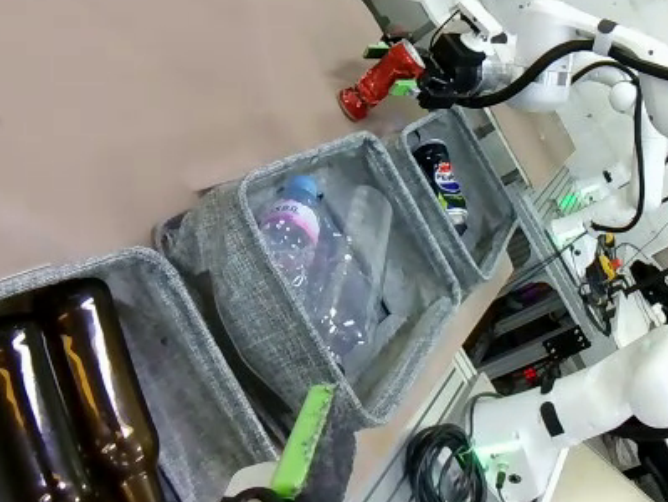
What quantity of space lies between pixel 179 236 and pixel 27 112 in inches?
6.30

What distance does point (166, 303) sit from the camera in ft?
1.291

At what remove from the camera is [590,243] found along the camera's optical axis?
2.011 m

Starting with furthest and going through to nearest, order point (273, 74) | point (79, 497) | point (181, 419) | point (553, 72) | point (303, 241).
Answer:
point (553, 72) > point (273, 74) > point (303, 241) > point (181, 419) > point (79, 497)

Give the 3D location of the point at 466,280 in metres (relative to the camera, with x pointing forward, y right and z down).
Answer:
(0.719, 0.159, 0.036)

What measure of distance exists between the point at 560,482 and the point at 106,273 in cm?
94.0

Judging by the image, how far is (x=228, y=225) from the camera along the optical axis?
44.0cm

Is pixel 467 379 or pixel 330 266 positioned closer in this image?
pixel 330 266

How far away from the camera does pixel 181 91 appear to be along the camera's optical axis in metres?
0.588

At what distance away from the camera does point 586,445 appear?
3.712 ft

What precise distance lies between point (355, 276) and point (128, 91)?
0.312 m

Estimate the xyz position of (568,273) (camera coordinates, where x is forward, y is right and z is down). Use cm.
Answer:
(197.0, 79.8, 8.2)

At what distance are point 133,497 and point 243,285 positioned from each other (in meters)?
0.172

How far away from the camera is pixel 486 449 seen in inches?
36.65

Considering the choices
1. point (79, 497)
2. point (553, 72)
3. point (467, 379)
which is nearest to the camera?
point (79, 497)

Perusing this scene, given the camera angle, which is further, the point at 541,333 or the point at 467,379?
the point at 541,333

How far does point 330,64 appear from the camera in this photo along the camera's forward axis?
2.862ft

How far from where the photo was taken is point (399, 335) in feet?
2.094

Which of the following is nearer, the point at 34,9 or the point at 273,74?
the point at 34,9

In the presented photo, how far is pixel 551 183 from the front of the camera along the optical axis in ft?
6.741

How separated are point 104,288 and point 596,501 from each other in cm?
103.8

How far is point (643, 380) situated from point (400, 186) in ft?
1.445

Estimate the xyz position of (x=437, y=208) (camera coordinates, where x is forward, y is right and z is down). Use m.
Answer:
(0.711, 0.123, -0.050)
